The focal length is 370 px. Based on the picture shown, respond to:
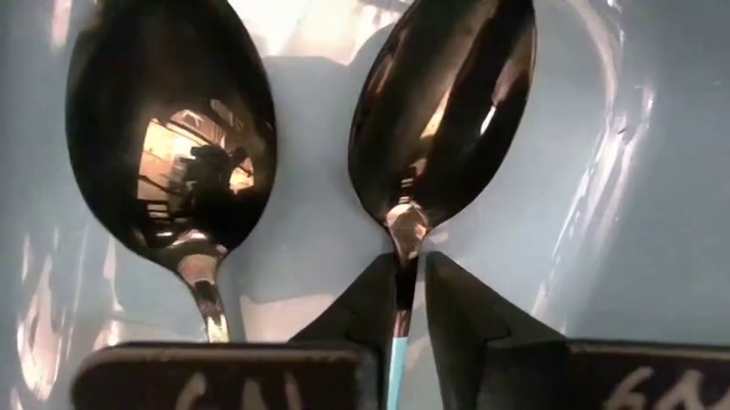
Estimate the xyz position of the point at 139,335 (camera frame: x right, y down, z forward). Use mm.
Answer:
(-63, 36, 101)

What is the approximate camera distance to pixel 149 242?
0.288 ft

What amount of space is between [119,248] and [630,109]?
151 millimetres

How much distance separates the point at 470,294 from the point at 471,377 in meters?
0.02

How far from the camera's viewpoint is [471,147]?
3.75 inches

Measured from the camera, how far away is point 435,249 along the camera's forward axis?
0.372 feet

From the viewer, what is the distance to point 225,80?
0.272 ft

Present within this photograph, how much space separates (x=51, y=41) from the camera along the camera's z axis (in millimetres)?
83

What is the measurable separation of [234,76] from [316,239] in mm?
47

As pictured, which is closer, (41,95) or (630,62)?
(41,95)

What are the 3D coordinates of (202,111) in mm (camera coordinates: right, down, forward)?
(-37, -21, 83)

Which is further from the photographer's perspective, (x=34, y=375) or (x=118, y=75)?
(x=34, y=375)

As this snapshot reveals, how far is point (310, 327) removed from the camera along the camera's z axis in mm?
64

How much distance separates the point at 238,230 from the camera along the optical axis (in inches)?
3.54

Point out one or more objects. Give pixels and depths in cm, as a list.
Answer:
- teal-handled spoon [438, 108]: 9.1 cm

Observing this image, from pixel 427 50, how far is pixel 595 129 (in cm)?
6.1

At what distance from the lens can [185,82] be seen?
81mm
